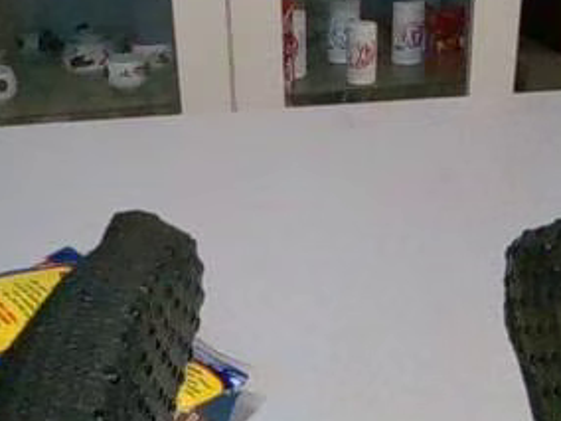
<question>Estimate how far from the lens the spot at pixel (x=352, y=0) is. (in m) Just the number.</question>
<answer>0.993</answer>
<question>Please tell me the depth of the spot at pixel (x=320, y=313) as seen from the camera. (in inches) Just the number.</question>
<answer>12.7</answer>
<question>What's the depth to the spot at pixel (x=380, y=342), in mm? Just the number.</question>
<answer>302</answer>
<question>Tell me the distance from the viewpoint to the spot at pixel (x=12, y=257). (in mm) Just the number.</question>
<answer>375</answer>
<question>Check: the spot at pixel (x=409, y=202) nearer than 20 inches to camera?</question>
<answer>yes</answer>
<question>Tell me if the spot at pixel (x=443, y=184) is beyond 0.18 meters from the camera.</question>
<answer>yes</answer>
